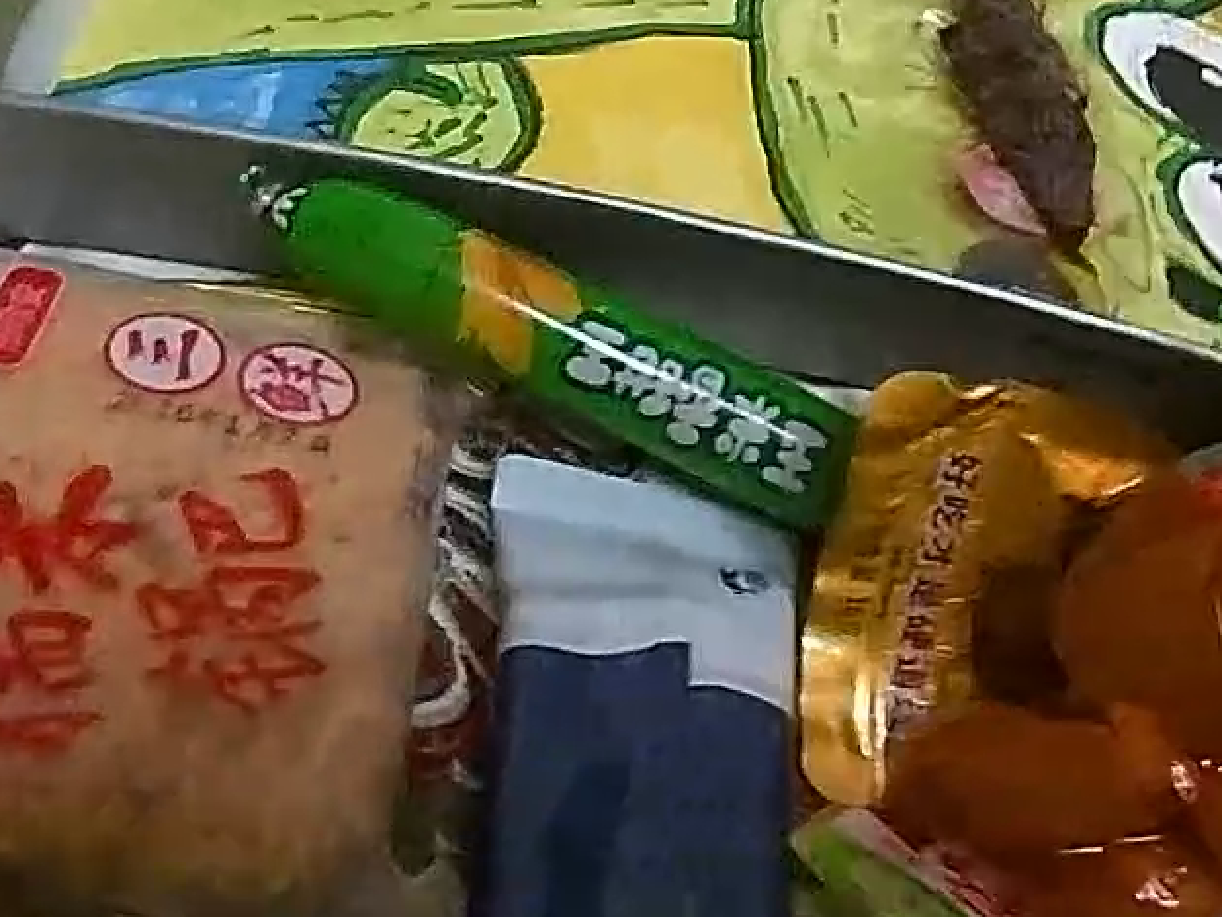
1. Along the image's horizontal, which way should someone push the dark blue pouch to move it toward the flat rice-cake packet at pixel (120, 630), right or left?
left
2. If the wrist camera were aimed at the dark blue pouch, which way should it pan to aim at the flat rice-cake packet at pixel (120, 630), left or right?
left
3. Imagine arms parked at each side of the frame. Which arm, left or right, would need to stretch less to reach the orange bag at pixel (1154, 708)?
right
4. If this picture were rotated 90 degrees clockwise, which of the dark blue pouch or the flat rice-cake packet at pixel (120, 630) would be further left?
the dark blue pouch
